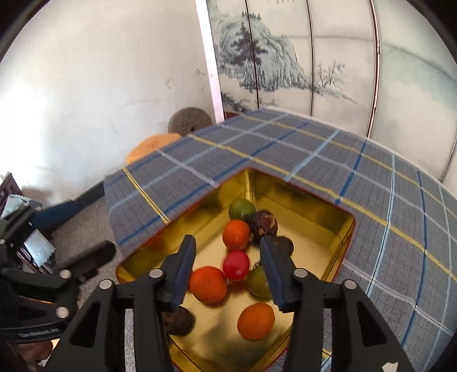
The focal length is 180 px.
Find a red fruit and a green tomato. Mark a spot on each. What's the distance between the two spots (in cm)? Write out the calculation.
Red fruit: pixel (235, 266), depth ≈ 16.9 cm
Green tomato: pixel (256, 280), depth ≈ 15.6 cm
Difference in the image plane ≈ 2.2 cm
Depth difference = 16.9 − 15.6 = 1.3 cm
Distance = √(difference in the image plane² + depth difference²) = √(2.2² + 1.3²) = 2.6 cm
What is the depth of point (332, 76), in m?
0.694
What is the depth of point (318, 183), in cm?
28.8
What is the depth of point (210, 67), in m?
1.413
